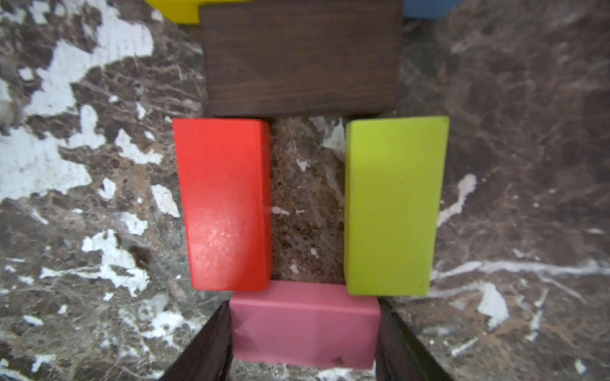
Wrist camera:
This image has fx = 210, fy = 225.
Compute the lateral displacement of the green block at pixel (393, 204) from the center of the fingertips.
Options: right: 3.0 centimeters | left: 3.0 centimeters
right: 3.0 centimeters
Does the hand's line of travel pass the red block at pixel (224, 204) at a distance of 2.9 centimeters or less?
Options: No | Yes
No
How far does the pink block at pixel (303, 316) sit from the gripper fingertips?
1.4 centimeters
